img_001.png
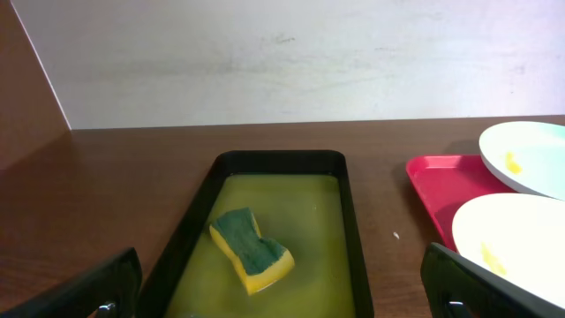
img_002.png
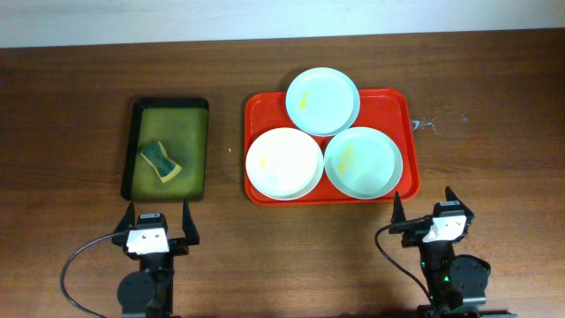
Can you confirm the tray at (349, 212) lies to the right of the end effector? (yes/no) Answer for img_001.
yes
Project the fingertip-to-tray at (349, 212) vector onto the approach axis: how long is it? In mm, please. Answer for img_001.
211
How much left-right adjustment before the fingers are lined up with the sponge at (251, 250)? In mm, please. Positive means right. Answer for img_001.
-31
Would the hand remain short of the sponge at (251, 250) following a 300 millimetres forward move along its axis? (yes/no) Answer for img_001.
no
